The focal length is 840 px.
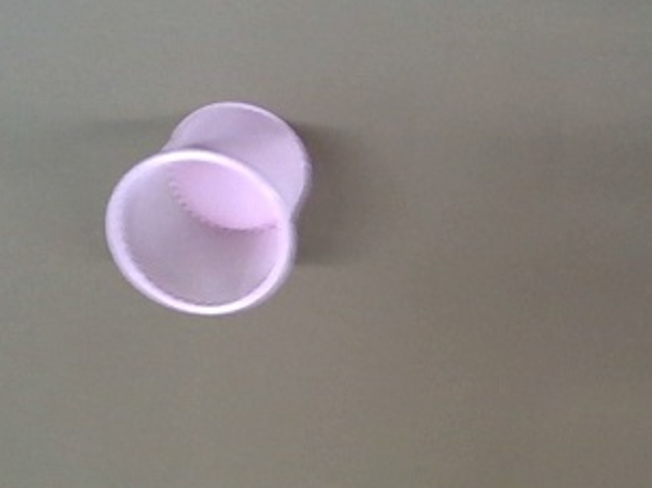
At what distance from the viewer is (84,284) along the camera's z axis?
56.1cm

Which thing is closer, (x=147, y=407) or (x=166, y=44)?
(x=166, y=44)

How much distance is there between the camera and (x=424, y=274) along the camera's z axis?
21.01 inches

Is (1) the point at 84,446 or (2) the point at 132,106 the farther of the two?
(1) the point at 84,446

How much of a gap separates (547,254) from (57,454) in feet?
1.227

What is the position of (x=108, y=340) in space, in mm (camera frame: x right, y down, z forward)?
(-141, 64, 578)

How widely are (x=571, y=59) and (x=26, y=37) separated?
309 mm

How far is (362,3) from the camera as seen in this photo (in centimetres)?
46.7

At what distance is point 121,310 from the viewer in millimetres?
567

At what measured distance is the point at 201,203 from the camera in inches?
20.37

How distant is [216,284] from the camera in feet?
1.547

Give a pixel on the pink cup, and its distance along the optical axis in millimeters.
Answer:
(205, 233), 515 millimeters

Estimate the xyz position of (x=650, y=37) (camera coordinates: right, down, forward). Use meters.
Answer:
(0.186, -0.119, 0.456)

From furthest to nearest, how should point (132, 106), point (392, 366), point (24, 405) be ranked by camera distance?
point (24, 405) → point (392, 366) → point (132, 106)

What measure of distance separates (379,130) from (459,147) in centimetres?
4.9

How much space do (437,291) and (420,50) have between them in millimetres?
156

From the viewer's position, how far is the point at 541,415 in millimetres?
571

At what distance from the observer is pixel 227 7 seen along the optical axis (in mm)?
477
